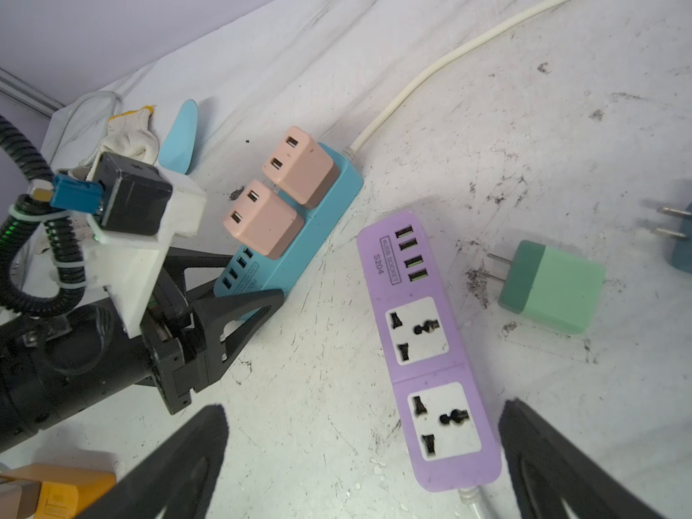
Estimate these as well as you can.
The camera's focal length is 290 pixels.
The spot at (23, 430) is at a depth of 0.164 metres.
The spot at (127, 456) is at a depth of 0.305 metres.
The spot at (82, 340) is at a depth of 0.176 metres.
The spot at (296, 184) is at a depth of 0.215 metres.
